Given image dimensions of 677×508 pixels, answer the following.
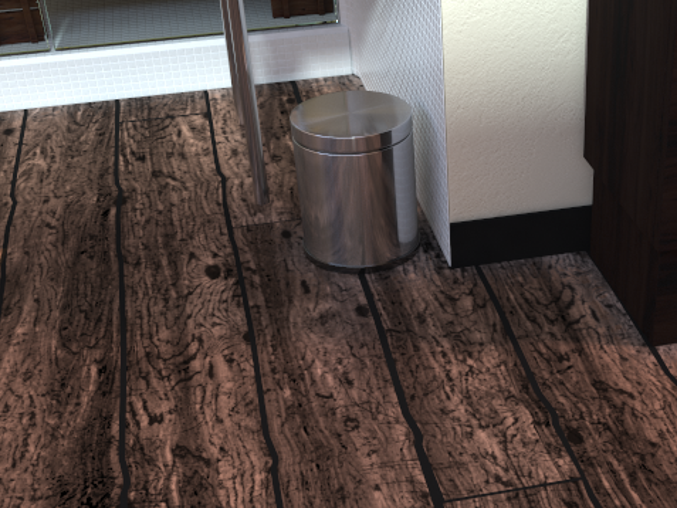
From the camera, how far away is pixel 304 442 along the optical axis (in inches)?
74.3

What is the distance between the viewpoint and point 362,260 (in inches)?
89.9

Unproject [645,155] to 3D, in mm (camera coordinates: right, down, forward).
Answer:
(464, -150, 1874)

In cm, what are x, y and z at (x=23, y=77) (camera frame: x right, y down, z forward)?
(-74, -42, 304)

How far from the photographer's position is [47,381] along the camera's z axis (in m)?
2.08

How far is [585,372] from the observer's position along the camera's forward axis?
6.49ft

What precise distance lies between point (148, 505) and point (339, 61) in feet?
5.26

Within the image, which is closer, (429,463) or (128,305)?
(429,463)

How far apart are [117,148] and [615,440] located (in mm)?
1454

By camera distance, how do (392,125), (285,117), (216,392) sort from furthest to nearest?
(285,117) > (392,125) > (216,392)

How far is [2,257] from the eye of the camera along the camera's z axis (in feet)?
8.03

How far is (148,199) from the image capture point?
2619 mm

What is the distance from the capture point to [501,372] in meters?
2.00

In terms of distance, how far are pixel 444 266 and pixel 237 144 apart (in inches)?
28.6

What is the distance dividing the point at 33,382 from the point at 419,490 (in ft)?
2.25

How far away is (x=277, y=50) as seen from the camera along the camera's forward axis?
310cm

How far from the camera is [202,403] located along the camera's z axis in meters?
1.99

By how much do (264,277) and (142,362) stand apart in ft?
1.02

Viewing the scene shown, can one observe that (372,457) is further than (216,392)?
No

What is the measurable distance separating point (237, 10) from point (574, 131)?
632 mm

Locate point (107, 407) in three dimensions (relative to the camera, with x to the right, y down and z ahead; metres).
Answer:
(-0.36, 0.24, 2.00)

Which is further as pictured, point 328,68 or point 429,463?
point 328,68

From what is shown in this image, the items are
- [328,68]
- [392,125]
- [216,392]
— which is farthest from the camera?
[328,68]
